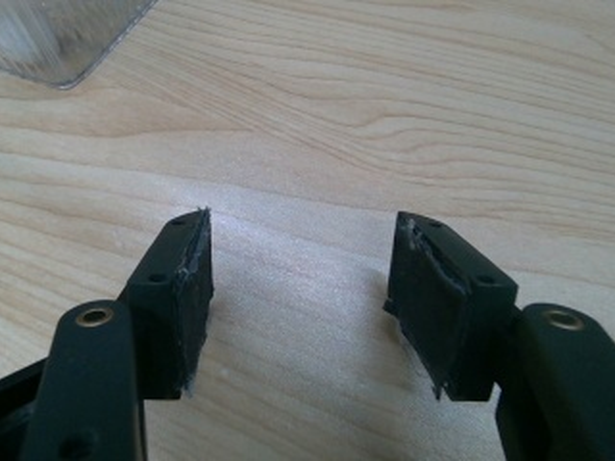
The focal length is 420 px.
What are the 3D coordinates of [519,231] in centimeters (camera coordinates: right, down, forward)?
(6.0, 0.0, 12.5)

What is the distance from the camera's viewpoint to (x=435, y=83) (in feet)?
0.50

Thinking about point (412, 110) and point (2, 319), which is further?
point (412, 110)

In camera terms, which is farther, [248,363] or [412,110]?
[412,110]

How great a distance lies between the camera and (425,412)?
0.10m

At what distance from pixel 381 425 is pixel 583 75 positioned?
0.468 feet

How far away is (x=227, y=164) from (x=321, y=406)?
3.00 inches

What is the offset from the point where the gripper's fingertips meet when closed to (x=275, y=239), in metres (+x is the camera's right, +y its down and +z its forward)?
(-0.007, -0.004, 0.007)

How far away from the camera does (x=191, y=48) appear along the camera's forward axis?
6.20 inches

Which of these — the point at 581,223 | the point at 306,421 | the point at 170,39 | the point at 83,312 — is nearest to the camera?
the point at 83,312

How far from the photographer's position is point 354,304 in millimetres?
111

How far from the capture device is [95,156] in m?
0.13

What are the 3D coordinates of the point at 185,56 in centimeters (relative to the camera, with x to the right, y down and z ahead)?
(-4.7, -6.6, 15.5)

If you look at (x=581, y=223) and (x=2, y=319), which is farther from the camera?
(x=581, y=223)

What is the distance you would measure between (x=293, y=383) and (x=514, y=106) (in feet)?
0.39

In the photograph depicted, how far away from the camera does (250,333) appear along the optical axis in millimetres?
106

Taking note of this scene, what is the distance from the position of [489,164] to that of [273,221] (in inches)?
2.77

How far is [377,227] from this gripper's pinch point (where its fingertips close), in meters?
0.03

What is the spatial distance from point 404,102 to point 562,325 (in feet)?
0.33

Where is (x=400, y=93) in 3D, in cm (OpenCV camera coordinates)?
(3.2, -4.8, 15.0)

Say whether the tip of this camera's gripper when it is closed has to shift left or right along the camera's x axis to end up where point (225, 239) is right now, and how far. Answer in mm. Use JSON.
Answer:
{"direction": "left", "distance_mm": 22}

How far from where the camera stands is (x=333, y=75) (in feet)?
0.50

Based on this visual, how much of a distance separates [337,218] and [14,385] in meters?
0.09

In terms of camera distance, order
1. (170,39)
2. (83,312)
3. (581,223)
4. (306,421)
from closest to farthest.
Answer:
(83,312)
(306,421)
(581,223)
(170,39)

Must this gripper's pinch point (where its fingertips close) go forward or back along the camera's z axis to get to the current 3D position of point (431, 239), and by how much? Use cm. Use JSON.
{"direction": "back", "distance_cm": 2.8}

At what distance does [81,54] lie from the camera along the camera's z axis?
0.14 metres

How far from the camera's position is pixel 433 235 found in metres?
0.09
